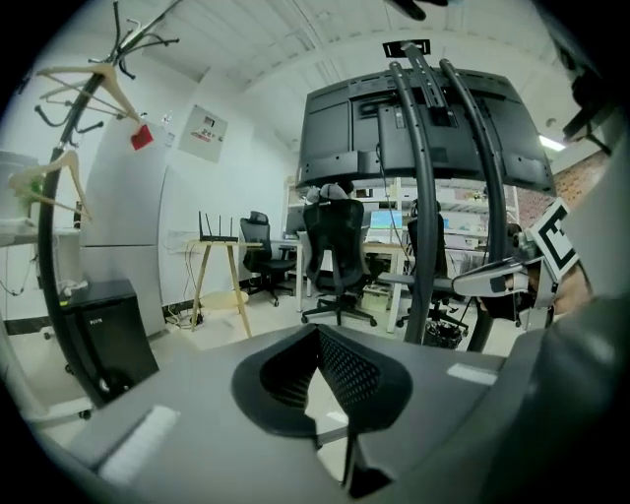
- front-most of the spot at (x=190, y=337), the spot at (x=311, y=114): The spot at (x=311, y=114).
- camera-to-spot at (x=400, y=251) distance: 104.0 centimetres.
- farther object (the spot at (x=295, y=248) | the spot at (x=184, y=308)): The spot at (x=295, y=248).
- the spot at (x=353, y=216)-to-spot at (x=190, y=284) depth gap: 22.3 centimetres.
- direct distance the spot at (x=190, y=284)–the spot at (x=295, y=248): 135.2 centimetres.
